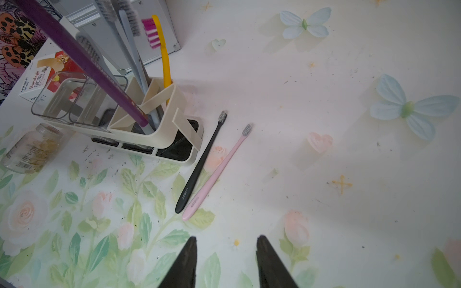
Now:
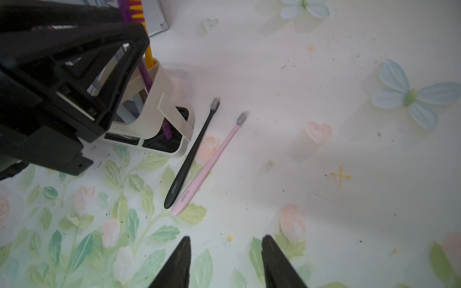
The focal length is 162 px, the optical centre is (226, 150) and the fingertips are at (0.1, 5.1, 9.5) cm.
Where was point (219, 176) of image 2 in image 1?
[226, 183]
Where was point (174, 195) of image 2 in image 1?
[184, 201]
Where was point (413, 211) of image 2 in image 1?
[413, 218]
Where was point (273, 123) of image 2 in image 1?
[277, 133]
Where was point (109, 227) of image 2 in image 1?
[124, 230]
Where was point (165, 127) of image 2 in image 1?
[177, 138]
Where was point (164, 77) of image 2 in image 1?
[179, 94]
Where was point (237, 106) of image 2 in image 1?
[243, 118]
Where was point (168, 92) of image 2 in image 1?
[181, 107]
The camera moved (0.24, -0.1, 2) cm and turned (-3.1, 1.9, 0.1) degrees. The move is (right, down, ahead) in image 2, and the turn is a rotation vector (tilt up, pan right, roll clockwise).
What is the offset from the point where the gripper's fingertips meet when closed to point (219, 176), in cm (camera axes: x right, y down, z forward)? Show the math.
Same point in image 1: (226, 183)
Lens distortion: small
Corrected for the turn = (226, 183) rotated by (3.1, -1.9, -0.1) degrees = (221, 174)
Disparity in x = 221 − 219 = 2 px, too small to triangulate
Estimated depth ≈ 25.2 cm
Right of the camera ≈ -1.1 cm
Down from the camera ≈ 3.7 cm
Offset = (right, down, depth) − fingertips = (-1.1, 3.7, 25.2) − (0.1, 5.1, 9.5) = (-1.2, -1.4, 15.7) cm
Between the fingers? no
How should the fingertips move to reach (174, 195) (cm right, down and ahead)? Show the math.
Same point in image 1: (184, 201)
Lens distortion: small
Corrected for the turn = (184, 201) rotated by (3.1, -1.9, -0.1) degrees = (179, 192)
Disparity in x = 179 − 174 = 5 px, too small to triangulate
Estimated depth ≈ 24.6 cm
Right of the camera ≈ -7.9 cm
Down from the camera ≈ 6.5 cm
Offset = (right, down, depth) − fingertips = (-7.9, 6.5, 24.6) − (0.1, 5.1, 9.5) = (-8.0, 1.4, 15.1) cm
Between the fingers? no
